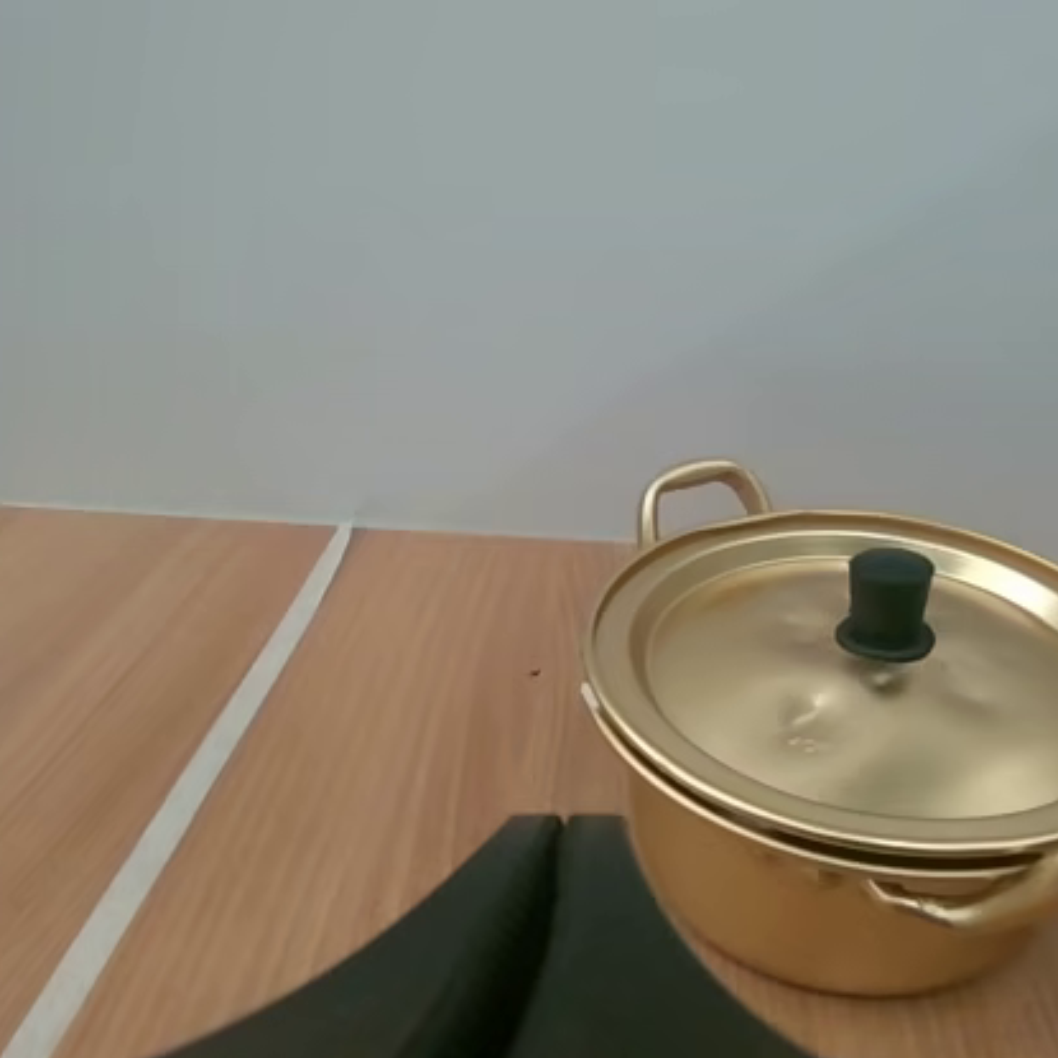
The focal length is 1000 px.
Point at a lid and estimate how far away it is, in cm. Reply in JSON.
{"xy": [873, 681], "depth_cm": 26.8}
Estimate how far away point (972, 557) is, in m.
0.34
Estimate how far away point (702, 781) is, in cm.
23.7
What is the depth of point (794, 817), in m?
0.23
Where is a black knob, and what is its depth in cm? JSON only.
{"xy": [891, 579], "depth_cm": 26.8}
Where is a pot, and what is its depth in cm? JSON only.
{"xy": [896, 738], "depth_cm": 25.3}
